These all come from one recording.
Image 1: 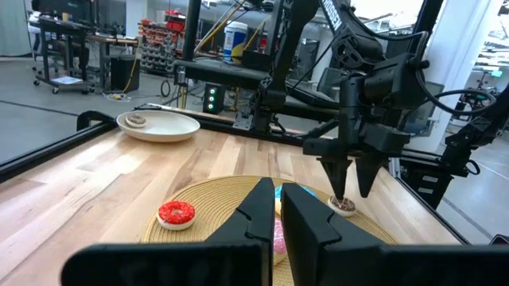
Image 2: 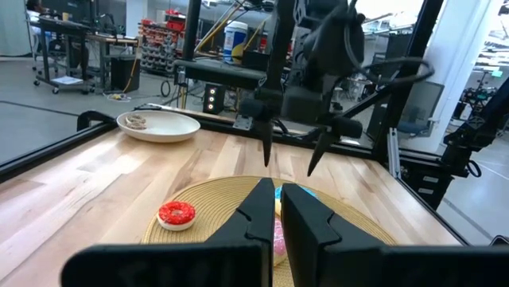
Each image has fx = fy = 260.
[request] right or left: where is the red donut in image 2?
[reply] left
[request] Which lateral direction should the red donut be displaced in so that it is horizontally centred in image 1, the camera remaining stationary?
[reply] right
